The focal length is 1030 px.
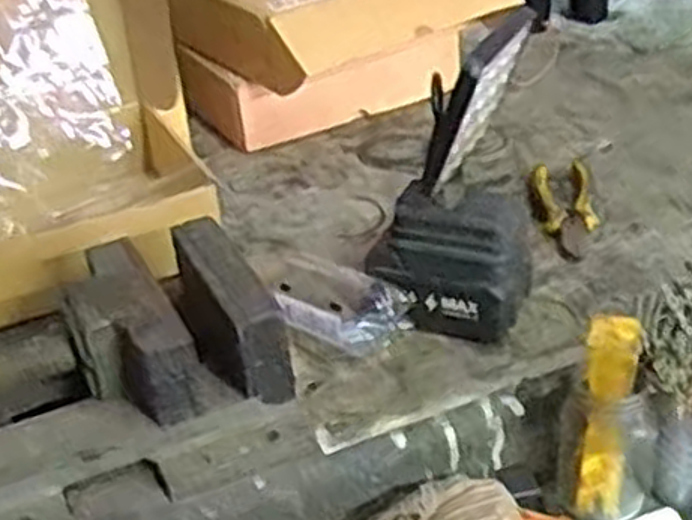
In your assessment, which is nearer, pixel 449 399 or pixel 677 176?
pixel 449 399

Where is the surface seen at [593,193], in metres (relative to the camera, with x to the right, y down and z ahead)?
(0.221, -0.059, 0.913)

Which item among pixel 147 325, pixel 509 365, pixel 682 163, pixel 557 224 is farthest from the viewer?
pixel 682 163

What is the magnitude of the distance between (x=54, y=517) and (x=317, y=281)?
245 millimetres

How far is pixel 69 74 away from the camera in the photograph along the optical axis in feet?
2.956

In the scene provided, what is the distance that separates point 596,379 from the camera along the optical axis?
2.069 ft

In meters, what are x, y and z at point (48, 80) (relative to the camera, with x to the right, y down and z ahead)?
(-0.249, -0.149, 0.884)

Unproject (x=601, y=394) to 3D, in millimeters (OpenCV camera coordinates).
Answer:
(161, 85, 636)

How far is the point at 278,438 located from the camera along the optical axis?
65.0cm

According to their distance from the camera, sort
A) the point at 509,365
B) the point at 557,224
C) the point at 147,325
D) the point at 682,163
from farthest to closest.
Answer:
the point at 682,163
the point at 557,224
the point at 509,365
the point at 147,325

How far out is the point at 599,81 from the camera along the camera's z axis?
1146mm

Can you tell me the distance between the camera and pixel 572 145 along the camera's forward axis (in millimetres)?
1009

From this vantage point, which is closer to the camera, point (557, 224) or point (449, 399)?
point (449, 399)

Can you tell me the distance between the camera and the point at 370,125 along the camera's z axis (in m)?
1.092

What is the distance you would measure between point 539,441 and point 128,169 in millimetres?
453

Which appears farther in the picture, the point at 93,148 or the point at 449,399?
the point at 93,148

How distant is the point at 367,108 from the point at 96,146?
297 millimetres

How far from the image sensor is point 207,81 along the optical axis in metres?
1.039

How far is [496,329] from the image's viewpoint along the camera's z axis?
2.410 ft

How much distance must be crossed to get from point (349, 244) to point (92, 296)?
0.897 ft

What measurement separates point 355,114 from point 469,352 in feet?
1.384

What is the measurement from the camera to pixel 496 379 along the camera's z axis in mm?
705

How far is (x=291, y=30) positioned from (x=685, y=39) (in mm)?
528
